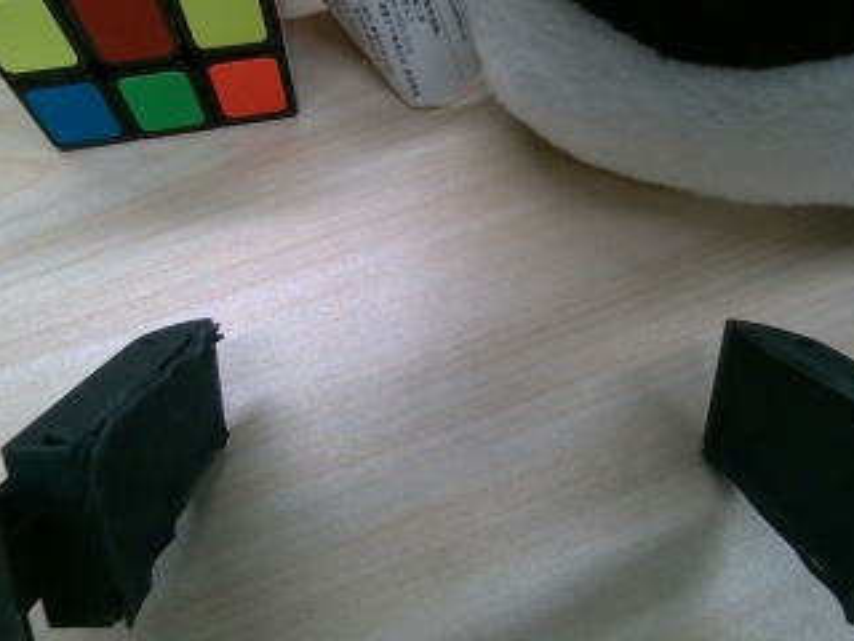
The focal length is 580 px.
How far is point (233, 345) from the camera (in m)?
0.110
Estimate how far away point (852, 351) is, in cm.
10.8
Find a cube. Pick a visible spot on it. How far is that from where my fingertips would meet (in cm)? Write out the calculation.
Where the fingertips would meet: at (462, 359), depth ≈ 11.4 cm
Cube: at (126, 60), depth ≈ 11.5 cm
Forward = object depth − fingertip depth = 11.5 − 11.4 = 0.1 cm
Right of the fingertips ≈ -6.7 cm
Down from the fingertips ≈ -5.9 cm
Total distance = √(forward² + right² + down²) = √(0.1² + (-6.7)² + (-5.9)²) = 8.9 cm
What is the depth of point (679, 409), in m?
0.103
